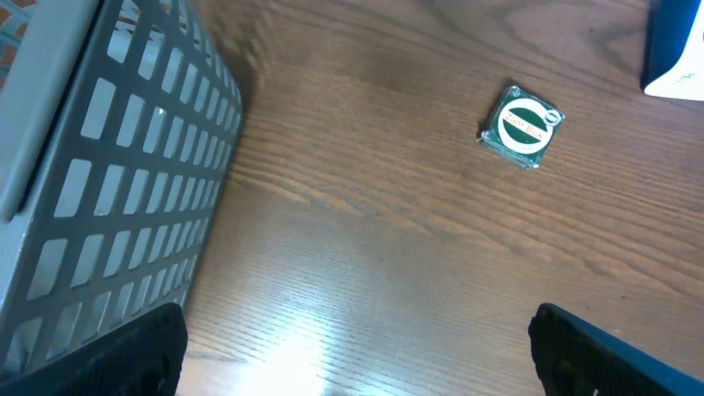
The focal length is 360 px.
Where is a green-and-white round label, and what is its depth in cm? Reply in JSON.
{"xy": [526, 120], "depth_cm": 35.8}
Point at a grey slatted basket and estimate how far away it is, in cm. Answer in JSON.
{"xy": [130, 147], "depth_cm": 18.8}
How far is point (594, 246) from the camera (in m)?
0.375
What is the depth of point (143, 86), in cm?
18.4
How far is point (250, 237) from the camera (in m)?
0.383
